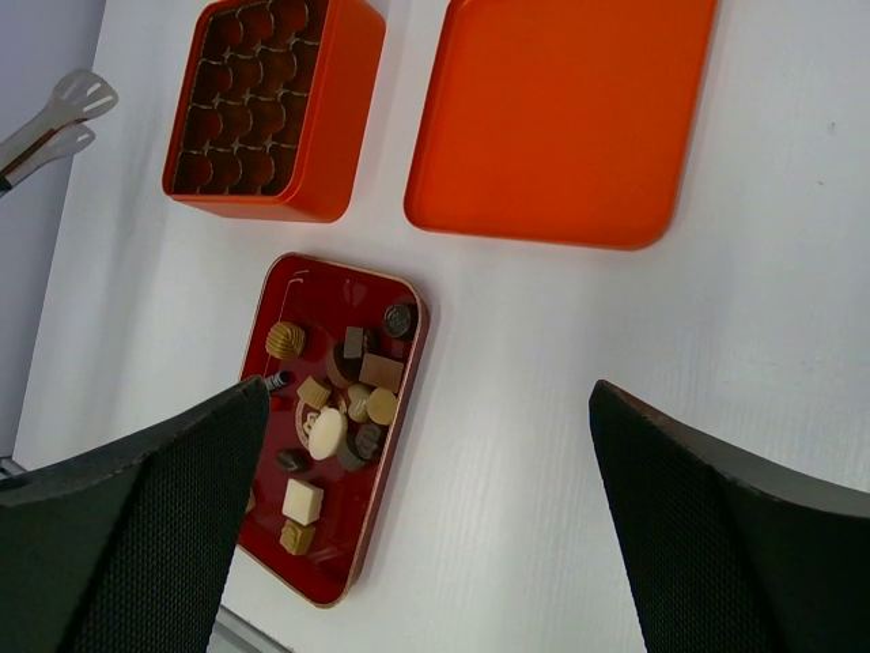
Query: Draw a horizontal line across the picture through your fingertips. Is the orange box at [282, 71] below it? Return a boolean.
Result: false
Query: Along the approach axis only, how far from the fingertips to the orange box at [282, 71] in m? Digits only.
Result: 0.352
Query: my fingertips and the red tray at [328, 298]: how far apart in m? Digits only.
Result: 0.293
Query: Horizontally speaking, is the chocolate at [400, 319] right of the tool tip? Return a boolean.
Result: false
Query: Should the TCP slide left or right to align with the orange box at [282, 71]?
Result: left
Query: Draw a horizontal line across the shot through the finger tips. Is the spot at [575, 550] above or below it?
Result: below
